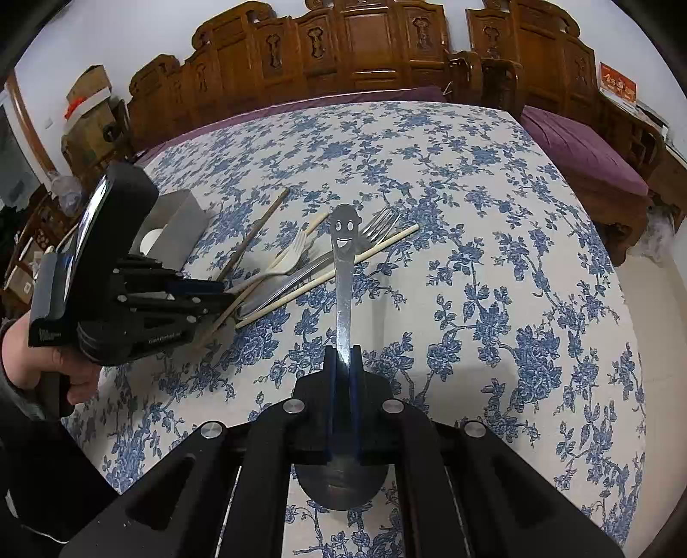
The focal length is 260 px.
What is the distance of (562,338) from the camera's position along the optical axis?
6.29 inches

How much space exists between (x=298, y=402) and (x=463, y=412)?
12.8 cm

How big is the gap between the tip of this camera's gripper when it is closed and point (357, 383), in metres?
0.036

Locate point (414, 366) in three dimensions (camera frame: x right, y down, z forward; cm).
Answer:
(5.2, 5.4, 17.7)

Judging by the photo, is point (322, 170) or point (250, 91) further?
point (250, 91)

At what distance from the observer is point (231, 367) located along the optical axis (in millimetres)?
199

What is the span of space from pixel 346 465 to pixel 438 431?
41mm

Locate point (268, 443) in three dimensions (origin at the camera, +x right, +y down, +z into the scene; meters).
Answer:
(-0.020, 0.042, 0.062)

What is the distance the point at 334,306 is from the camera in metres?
0.217

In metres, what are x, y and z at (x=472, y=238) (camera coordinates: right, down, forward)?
(0.127, -0.050, 0.233)

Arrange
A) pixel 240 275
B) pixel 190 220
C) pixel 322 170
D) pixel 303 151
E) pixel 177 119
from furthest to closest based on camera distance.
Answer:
pixel 177 119 > pixel 303 151 > pixel 322 170 > pixel 190 220 > pixel 240 275

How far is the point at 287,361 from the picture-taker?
0.643 ft

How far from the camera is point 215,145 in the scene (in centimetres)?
53.6

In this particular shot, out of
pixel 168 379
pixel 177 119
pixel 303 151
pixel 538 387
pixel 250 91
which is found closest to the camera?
pixel 538 387

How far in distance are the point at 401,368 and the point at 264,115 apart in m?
1.205

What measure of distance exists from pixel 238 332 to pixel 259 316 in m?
0.025

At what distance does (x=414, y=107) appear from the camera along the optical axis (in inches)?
18.23

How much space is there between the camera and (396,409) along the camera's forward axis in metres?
0.078

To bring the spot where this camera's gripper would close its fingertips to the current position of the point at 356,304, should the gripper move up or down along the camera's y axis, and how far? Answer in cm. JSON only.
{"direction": "up", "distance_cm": 2.5}

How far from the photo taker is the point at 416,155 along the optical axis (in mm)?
335

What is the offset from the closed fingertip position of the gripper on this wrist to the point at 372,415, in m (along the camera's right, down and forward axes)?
(0.009, 0.004, -0.051)

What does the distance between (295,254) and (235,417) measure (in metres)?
0.159

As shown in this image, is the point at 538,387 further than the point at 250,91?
No

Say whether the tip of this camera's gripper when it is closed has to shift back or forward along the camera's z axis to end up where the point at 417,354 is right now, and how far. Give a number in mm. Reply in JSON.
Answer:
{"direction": "forward", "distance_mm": 52}

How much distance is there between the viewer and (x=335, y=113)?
49.2cm

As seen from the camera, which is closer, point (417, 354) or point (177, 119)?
point (417, 354)

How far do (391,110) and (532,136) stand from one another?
453 millimetres
